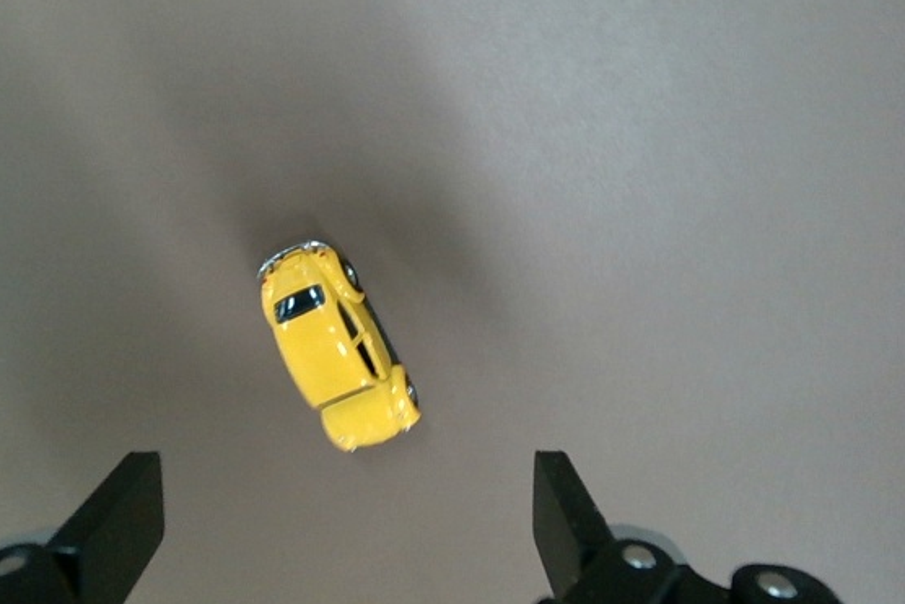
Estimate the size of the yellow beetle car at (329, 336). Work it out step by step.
True size ≈ 10.5 cm
Opposite edges: (285, 249), (382, 440)
Size in the image = sqrt((382 - 285)^2 + (440 - 249)^2) = 214 px
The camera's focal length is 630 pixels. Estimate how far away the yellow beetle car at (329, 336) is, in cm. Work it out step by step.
Depth = focal length * true size / size in the image = 630 * 10.5 / 214 = 30.9 cm
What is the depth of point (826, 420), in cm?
30.5
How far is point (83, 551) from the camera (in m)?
0.114
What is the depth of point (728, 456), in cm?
31.4
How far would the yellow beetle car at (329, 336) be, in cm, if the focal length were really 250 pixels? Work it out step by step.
Depth = focal length * true size / size in the image = 250 * 10.5 / 214 = 12.3 cm
